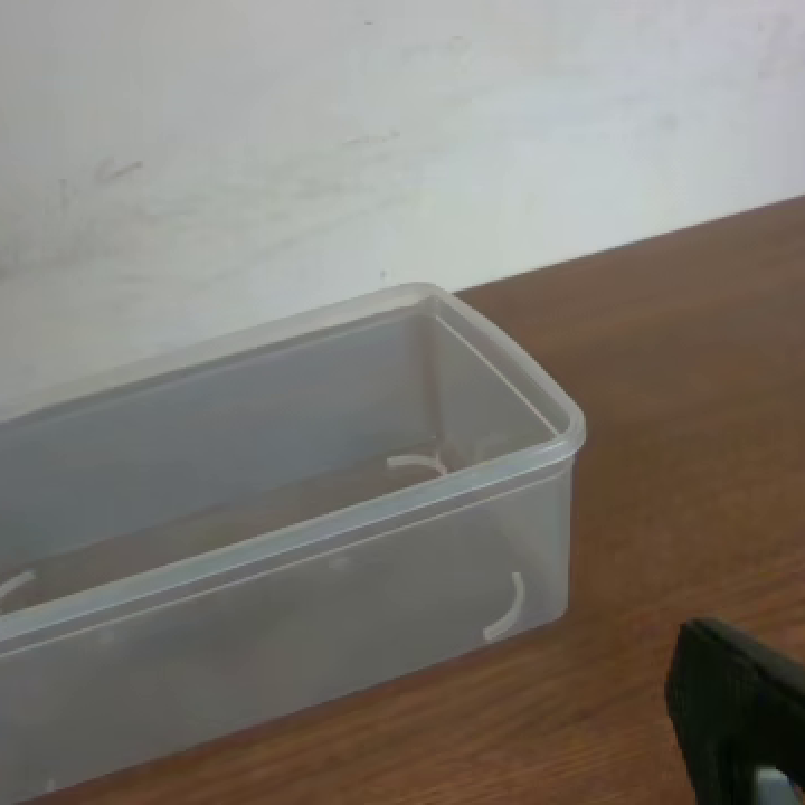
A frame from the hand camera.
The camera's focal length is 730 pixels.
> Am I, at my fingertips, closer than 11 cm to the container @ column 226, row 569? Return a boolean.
False
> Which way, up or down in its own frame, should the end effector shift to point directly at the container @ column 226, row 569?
Down
